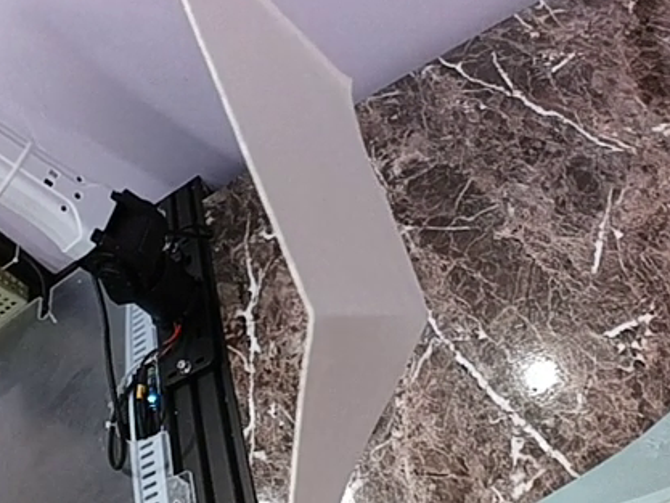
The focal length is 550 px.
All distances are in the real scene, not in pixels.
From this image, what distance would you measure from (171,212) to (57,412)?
0.977 feet

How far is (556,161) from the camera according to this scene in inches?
18.82

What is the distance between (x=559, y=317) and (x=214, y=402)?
31.2cm

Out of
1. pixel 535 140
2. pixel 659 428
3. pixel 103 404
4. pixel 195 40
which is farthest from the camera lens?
pixel 195 40

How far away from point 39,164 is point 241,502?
1.097 ft

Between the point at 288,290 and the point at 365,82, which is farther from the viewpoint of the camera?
the point at 365,82

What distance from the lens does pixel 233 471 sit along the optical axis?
17.24 inches

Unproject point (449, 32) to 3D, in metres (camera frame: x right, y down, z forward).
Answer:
(0.151, -0.282, 0.668)

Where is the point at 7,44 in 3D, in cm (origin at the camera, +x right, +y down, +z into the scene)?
(-37.2, -24.3, 52.5)

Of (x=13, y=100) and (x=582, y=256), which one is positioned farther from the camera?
(x=13, y=100)

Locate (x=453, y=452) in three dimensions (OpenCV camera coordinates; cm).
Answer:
(8.6, 14.1, 36.9)

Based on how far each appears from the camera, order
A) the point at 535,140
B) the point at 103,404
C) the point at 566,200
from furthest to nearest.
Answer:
1. the point at 103,404
2. the point at 535,140
3. the point at 566,200

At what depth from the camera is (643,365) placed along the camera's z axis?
0.340 metres

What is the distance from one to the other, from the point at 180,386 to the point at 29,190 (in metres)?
0.239

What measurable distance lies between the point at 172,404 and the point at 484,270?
1.053 ft

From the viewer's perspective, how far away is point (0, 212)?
0.675 meters

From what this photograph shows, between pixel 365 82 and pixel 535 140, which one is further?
pixel 365 82

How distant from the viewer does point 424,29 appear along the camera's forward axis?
65.8 cm

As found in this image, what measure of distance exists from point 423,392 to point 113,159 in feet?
1.624

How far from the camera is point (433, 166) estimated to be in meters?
0.546

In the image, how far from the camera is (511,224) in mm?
462

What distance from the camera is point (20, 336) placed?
72.3 centimetres

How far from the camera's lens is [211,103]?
0.660 metres
